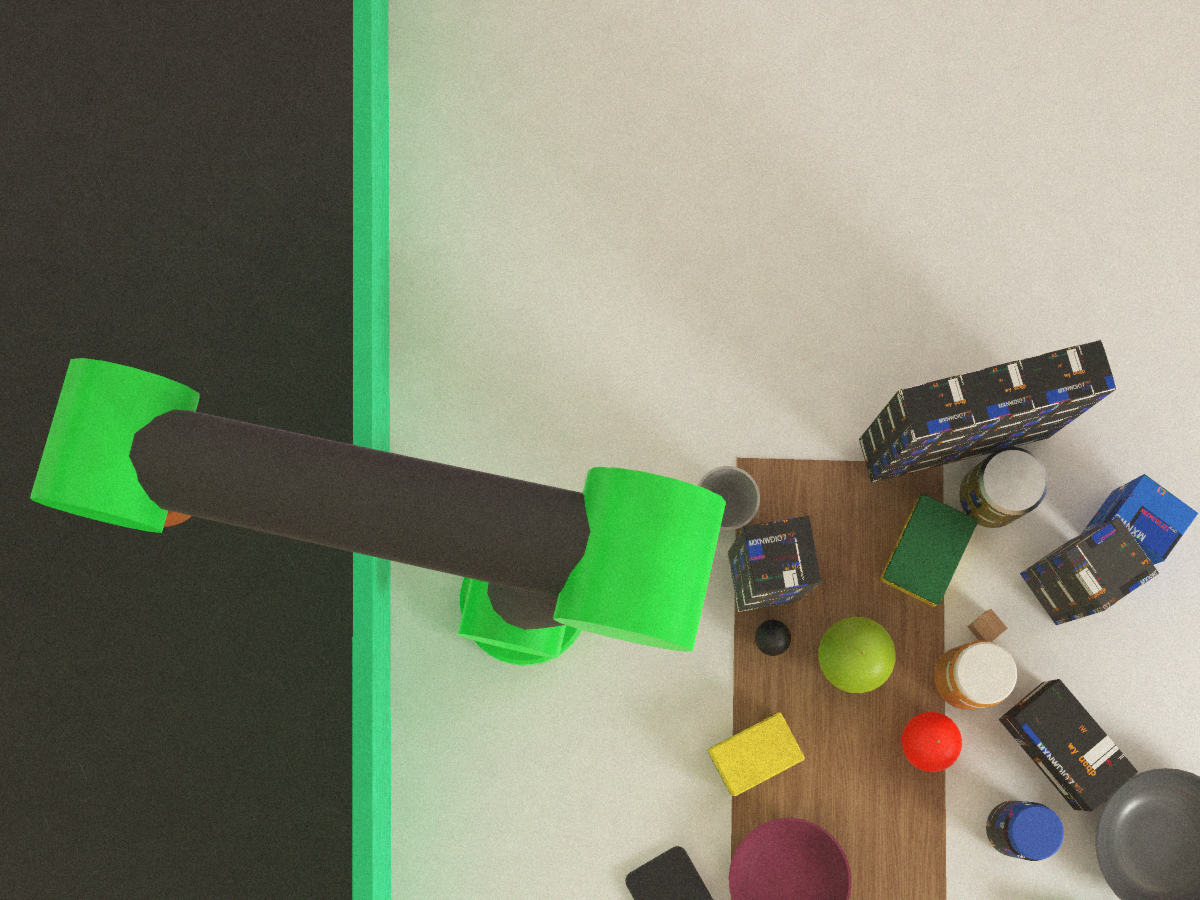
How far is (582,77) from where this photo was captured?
205.5 cm

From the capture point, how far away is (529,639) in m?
1.770

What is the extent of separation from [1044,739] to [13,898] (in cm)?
175.6

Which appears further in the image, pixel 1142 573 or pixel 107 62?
pixel 107 62

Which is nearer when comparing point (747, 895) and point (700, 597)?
point (700, 597)

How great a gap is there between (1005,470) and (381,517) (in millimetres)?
800

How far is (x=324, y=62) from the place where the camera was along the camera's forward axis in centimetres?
305.7

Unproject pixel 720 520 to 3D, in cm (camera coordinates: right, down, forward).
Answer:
(9.2, 5.4, 132.9)

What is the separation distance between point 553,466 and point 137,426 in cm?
66.8

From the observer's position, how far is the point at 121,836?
110.97 inches

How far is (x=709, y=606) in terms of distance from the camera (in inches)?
76.52

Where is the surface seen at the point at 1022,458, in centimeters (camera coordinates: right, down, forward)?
(45.2, 0.9, 186.3)

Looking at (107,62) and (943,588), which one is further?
(107,62)

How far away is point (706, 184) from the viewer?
2.032 metres

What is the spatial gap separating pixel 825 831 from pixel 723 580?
294mm

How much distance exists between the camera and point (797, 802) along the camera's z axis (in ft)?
6.246

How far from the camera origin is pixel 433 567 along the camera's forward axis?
135.0cm
